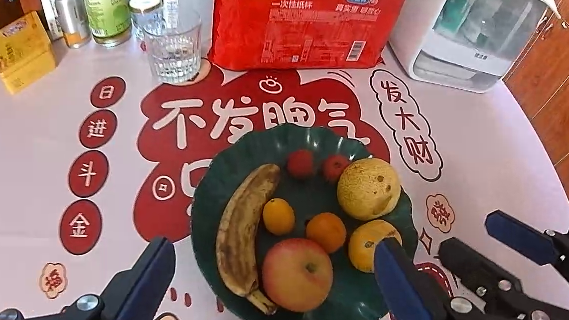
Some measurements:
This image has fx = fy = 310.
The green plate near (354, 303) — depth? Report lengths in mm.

270 mm or so.

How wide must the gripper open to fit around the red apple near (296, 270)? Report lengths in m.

Just about 0.061 m.

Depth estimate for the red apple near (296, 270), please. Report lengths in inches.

I'd estimate 9.3 in.

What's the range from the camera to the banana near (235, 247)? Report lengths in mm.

Roughly 259 mm from the viewpoint.

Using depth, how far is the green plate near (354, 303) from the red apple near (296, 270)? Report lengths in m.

Approximately 0.088 m.

